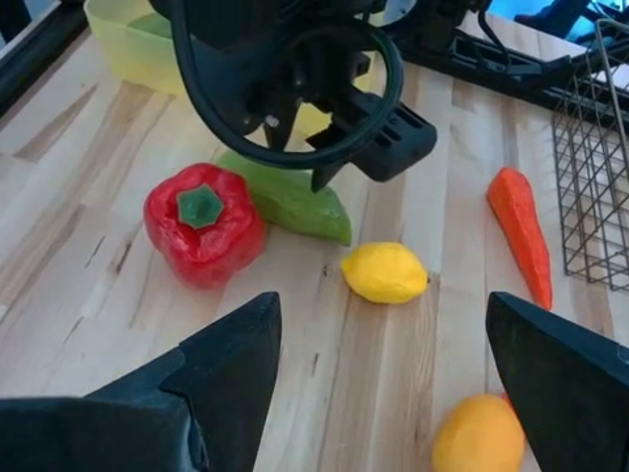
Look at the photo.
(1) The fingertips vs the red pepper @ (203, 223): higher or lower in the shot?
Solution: Lower
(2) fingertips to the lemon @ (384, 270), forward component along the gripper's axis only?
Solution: Approx. 20.1 centimetres
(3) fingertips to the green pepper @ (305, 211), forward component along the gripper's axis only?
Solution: Approx. 24.3 centimetres
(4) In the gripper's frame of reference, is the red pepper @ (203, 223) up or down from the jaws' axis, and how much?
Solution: Down 2.7 centimetres
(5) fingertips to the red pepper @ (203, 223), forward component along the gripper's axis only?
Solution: Approx. 16.3 centimetres
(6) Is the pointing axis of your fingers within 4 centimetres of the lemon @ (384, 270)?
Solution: No
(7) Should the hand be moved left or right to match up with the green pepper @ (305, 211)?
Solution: Left
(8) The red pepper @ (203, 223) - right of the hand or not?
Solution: No
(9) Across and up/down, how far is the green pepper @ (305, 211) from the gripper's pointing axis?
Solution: Left 4.4 centimetres, down 4.3 centimetres
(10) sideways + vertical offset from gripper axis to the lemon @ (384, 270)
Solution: Right 1.8 centimetres, down 7.7 centimetres
